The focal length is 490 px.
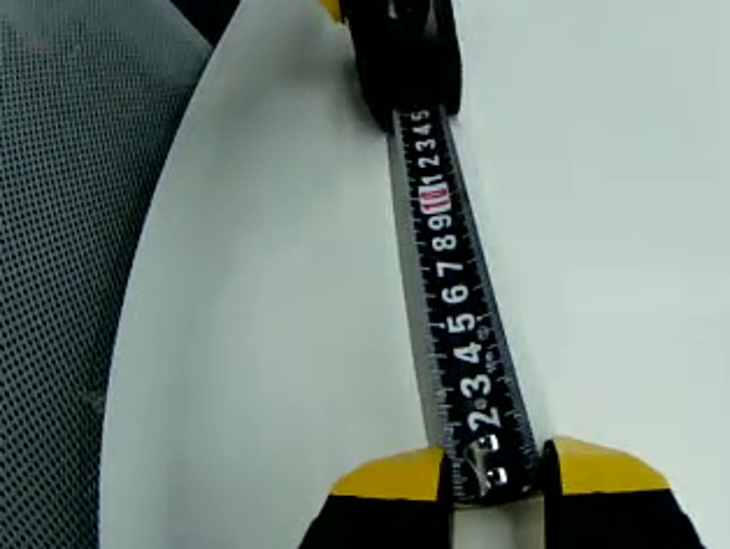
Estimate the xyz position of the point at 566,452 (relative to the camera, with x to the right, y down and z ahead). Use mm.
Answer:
(42, 41, 98)

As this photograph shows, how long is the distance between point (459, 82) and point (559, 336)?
116 mm

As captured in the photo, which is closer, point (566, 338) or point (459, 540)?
point (459, 540)

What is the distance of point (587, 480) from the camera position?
86 millimetres

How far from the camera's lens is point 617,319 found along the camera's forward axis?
140mm

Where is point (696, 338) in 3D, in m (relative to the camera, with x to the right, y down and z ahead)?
(0.101, 0.023, 0.127)

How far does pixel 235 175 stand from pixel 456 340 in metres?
0.144

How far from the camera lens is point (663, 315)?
0.443ft

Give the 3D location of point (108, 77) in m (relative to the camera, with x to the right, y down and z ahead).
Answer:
(-0.168, -0.110, 0.260)

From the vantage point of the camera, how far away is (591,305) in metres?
0.145

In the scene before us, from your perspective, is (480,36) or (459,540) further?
(480,36)

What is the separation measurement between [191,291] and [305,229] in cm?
5.5

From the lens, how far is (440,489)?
90 millimetres

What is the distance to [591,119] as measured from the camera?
0.623 ft

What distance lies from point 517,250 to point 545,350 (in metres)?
0.039

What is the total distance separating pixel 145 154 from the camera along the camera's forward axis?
0.278 meters

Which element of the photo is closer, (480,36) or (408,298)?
(408,298)

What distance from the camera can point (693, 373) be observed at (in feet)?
0.400

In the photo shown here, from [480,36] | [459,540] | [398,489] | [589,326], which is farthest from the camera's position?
[480,36]

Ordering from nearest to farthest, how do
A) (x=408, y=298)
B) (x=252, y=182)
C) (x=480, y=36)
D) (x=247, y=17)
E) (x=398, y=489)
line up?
(x=398, y=489), (x=408, y=298), (x=252, y=182), (x=480, y=36), (x=247, y=17)

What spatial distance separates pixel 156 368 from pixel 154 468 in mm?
39

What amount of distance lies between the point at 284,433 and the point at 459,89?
152mm

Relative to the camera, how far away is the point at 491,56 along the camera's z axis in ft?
0.766
